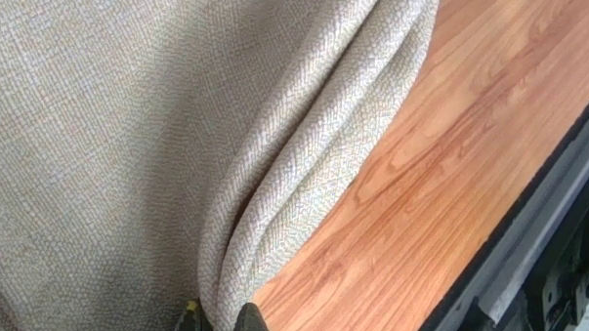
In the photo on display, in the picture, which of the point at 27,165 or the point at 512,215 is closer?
the point at 27,165

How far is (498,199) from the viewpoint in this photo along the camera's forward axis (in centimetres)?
32.7

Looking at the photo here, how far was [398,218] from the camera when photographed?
0.805 feet

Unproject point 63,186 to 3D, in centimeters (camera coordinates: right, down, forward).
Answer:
(-4.6, 0.4, 12.4)

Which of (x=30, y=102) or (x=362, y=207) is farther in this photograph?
(x=362, y=207)

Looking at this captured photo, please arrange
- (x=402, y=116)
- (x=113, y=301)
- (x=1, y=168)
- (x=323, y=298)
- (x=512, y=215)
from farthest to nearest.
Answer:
(x=512, y=215)
(x=402, y=116)
(x=323, y=298)
(x=113, y=301)
(x=1, y=168)

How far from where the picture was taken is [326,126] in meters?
0.14

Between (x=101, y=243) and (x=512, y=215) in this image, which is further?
(x=512, y=215)

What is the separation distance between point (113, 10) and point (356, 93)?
0.05 metres

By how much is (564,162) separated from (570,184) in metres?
0.02

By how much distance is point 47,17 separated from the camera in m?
0.12

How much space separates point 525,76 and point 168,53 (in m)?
0.25

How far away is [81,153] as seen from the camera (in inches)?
5.01

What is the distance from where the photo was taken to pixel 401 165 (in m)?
0.24

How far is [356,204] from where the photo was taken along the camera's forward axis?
8.67 inches

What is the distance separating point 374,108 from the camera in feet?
0.48

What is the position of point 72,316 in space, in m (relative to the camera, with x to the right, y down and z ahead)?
(-0.046, 0.031, 0.126)

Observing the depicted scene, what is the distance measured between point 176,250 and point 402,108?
0.410ft

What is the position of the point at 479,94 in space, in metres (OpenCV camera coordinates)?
(0.081, -0.031, 0.298)

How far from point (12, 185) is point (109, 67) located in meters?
0.03

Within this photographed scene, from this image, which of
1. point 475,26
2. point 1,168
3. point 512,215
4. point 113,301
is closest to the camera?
point 1,168

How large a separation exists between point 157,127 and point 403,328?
15.4 centimetres

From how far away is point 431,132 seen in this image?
262 mm
